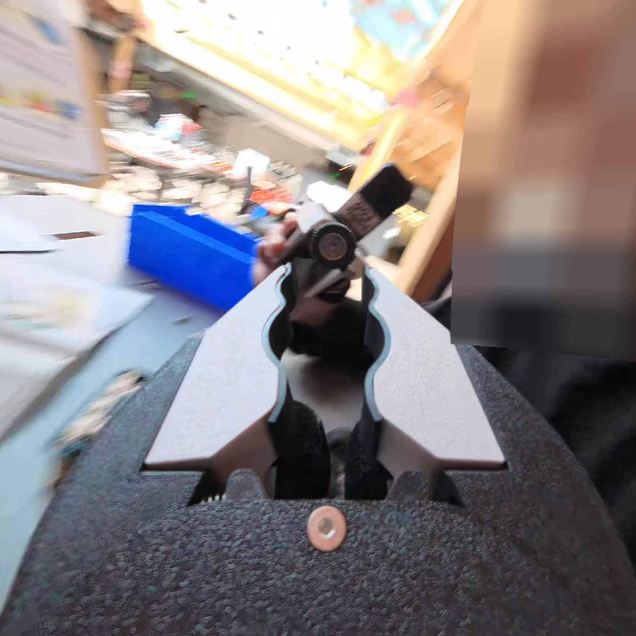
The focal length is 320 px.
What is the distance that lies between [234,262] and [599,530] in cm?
54.7

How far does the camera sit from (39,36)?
42.1 cm

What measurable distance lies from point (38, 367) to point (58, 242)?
358 mm

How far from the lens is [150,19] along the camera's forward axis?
489.4 centimetres

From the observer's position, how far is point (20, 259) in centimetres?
43.9

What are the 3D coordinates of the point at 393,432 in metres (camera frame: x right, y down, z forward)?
(0.017, 0.024, 0.069)

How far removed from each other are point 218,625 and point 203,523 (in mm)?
13

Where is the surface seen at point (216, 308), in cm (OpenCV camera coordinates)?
(-17.1, -1.9, 56.3)

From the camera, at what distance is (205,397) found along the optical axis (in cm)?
7.8

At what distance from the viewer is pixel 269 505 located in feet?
0.178

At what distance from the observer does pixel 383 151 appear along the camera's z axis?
4.839 metres

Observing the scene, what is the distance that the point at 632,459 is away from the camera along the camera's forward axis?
22.4 centimetres

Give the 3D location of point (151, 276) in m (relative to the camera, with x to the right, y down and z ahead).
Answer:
(-0.284, -0.074, 0.566)

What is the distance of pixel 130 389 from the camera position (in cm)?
21.4

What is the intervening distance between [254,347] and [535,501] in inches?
2.78

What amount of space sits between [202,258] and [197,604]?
1.816 feet

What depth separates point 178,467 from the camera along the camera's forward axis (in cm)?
6.5

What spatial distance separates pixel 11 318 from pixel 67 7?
0.473 m
